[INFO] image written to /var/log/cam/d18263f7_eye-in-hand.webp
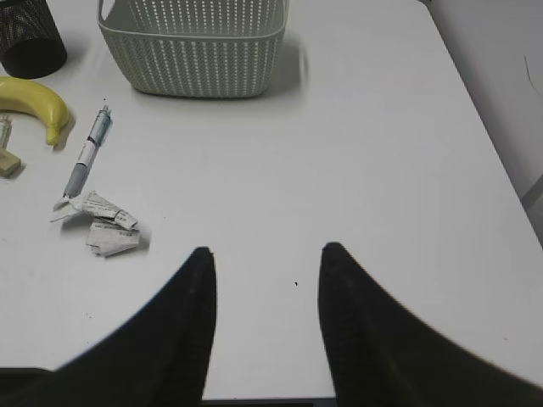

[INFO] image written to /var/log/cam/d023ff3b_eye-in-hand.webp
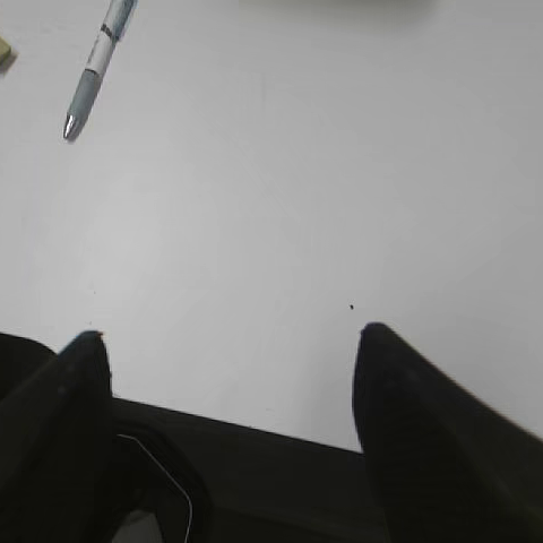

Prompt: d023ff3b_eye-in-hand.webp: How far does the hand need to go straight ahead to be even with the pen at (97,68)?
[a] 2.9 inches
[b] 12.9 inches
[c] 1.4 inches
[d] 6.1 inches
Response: b

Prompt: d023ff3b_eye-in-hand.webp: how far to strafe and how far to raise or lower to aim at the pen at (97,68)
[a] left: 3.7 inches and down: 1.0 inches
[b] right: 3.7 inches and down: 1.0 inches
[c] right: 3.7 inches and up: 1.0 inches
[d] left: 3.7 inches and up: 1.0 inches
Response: d

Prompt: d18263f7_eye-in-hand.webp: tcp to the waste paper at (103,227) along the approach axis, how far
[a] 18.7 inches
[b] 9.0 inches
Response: b

